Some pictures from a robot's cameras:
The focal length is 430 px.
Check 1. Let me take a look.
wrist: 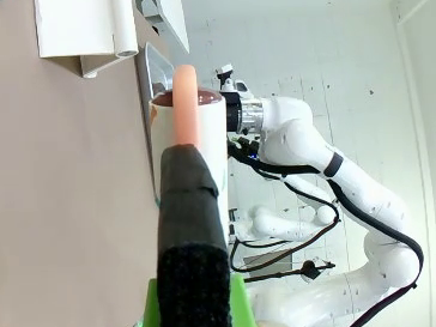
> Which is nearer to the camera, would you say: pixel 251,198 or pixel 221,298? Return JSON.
{"result": "pixel 221,298"}
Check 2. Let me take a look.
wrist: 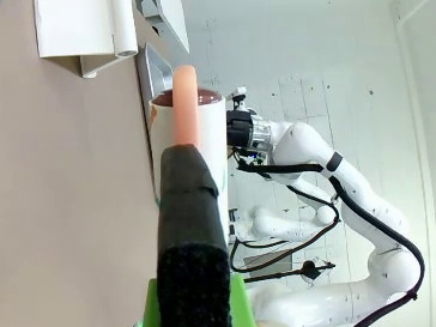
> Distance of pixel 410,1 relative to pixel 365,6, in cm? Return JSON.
{"result_cm": 62}
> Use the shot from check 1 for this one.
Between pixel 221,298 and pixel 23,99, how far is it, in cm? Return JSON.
{"result_cm": 35}
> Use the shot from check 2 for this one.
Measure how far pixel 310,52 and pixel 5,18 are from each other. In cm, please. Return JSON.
{"result_cm": 432}
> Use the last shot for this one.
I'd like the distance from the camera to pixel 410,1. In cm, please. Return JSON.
{"result_cm": 384}
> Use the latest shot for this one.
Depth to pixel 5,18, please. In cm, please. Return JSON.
{"result_cm": 36}
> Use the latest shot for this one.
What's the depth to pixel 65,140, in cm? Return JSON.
{"result_cm": 47}
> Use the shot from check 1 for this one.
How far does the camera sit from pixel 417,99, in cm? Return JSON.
{"result_cm": 405}
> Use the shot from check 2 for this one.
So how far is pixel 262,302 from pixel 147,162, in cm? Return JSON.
{"result_cm": 48}
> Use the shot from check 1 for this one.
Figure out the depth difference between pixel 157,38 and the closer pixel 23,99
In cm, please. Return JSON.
{"result_cm": 78}
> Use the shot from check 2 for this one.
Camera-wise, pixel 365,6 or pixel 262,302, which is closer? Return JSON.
{"result": "pixel 262,302"}
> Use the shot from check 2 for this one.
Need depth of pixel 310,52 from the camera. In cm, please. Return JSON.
{"result_cm": 439}
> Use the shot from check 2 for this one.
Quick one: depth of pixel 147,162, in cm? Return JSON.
{"result_cm": 83}
